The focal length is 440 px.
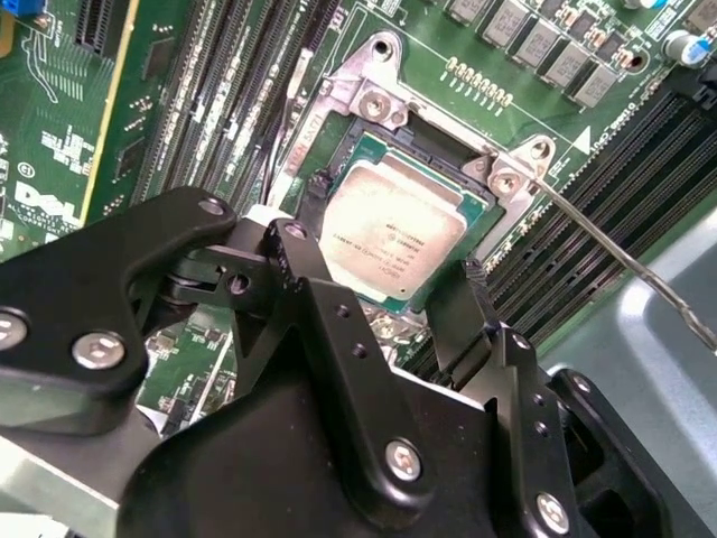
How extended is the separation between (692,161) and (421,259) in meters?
0.086

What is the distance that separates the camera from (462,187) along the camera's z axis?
0.450ft

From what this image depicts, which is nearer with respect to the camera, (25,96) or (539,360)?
(25,96)

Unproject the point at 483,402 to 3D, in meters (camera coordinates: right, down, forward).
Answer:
(0.029, 0.032, 0.103)

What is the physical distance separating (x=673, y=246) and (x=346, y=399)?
14.4cm

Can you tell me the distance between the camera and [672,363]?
0.140m

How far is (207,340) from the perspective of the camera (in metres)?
0.185

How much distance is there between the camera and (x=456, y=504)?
6.8 centimetres

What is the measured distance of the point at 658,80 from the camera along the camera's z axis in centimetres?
12.2

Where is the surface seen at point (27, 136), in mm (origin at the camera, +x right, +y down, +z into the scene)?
(-103, -41, 136)

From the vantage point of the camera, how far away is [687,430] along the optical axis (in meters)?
0.126

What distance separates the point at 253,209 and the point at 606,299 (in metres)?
0.133

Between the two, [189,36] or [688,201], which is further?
[688,201]

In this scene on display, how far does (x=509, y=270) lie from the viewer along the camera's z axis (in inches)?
6.19

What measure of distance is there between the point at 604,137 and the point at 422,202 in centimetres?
5.7

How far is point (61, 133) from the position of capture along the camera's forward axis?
0.136 m

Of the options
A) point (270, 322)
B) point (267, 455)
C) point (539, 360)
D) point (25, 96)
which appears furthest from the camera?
point (539, 360)

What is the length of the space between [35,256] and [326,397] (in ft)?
0.167

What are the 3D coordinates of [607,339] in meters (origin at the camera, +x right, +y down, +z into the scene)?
(0.092, 0.027, 0.162)

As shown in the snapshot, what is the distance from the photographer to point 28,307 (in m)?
0.060

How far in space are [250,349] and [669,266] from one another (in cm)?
14.5

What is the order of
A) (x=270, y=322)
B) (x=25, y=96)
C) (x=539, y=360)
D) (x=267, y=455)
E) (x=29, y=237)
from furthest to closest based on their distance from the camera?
1. (x=539, y=360)
2. (x=29, y=237)
3. (x=25, y=96)
4. (x=270, y=322)
5. (x=267, y=455)

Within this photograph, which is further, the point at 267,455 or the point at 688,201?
the point at 688,201
